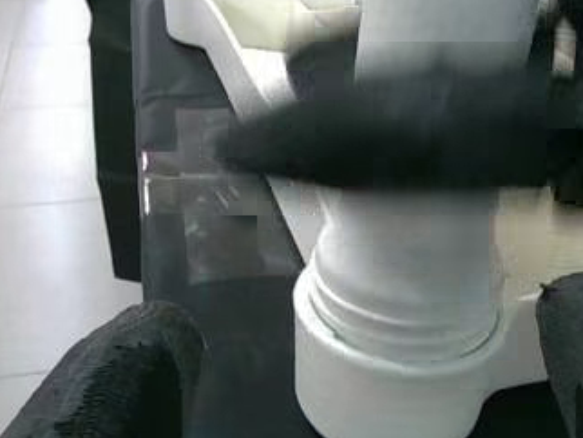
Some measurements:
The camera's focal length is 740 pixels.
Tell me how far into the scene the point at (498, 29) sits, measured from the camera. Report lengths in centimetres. ~14.3 cm.
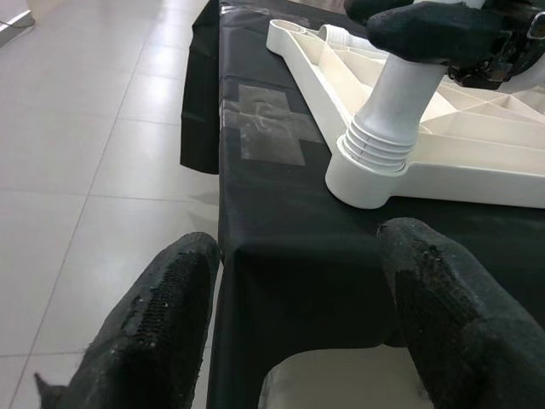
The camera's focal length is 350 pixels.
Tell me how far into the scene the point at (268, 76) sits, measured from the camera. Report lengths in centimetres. ~41.4 cm.
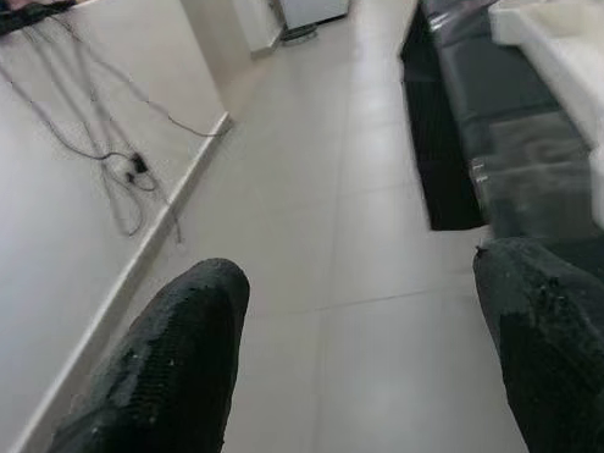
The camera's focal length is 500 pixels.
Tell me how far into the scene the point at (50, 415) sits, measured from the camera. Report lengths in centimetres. ~117.8 cm.
